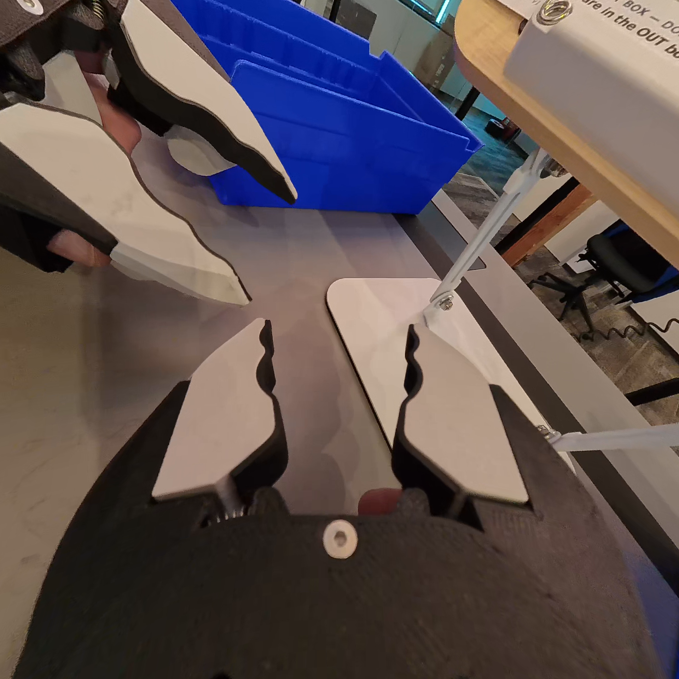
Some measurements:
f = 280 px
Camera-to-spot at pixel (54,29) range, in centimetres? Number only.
9.4
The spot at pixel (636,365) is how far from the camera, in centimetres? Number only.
255.8
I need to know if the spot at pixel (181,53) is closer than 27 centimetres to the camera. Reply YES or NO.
YES
